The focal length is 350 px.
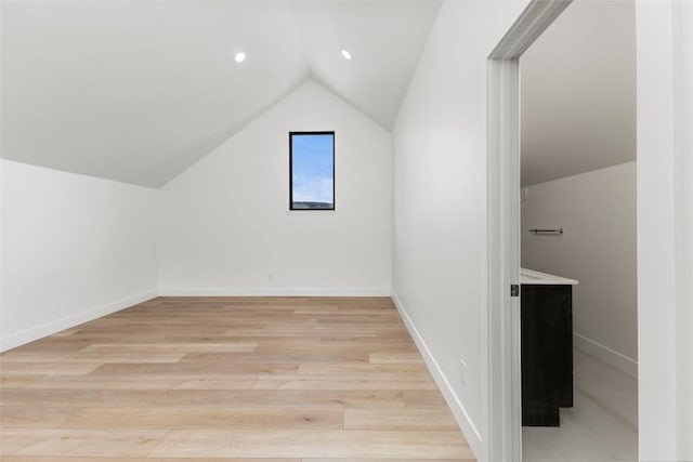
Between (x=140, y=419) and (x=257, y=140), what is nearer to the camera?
(x=140, y=419)

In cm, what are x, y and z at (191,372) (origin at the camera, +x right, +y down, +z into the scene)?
(-111, 101, 246)

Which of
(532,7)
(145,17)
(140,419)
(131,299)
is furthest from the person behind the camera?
(131,299)

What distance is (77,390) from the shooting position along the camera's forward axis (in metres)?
2.19

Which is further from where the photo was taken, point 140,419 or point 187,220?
point 187,220

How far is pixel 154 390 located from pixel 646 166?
262cm

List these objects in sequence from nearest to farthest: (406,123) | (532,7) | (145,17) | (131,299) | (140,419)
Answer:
(532,7)
(140,419)
(145,17)
(406,123)
(131,299)

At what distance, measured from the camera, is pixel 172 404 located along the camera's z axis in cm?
201

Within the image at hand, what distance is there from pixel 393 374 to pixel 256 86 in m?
3.52

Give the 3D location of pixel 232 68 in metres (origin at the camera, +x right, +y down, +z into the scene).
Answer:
(-1.16, -1.65, 3.50)

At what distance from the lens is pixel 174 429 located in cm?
177

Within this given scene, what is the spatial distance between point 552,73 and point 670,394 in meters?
2.03

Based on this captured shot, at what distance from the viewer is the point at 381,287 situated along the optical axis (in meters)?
5.09

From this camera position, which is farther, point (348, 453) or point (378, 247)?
point (378, 247)

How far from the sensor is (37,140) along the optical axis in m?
2.81

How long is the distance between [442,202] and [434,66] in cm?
95

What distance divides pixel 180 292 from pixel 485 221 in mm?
4892

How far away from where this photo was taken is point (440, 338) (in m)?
2.18

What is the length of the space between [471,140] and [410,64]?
1.64 metres

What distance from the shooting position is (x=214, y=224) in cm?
514

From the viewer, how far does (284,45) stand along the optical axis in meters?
3.69

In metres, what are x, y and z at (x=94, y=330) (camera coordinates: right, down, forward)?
(-2.52, 1.00, 3.45)

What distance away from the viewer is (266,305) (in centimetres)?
456
